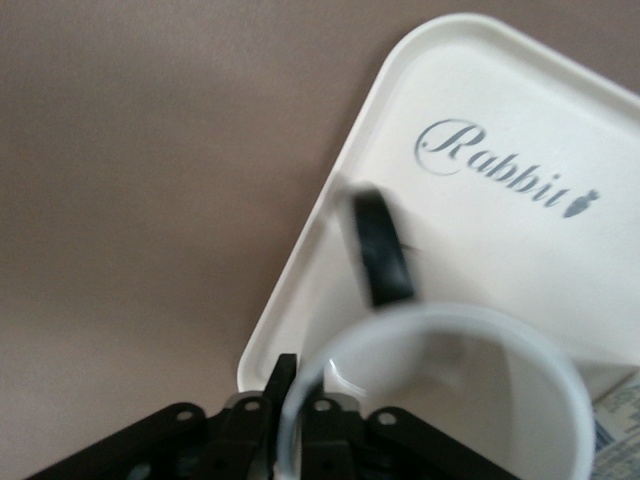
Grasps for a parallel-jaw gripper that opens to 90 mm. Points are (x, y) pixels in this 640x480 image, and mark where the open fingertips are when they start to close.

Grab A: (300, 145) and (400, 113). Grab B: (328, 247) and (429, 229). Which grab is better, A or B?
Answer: B

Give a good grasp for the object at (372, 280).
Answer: [[329, 250], [426, 225]]

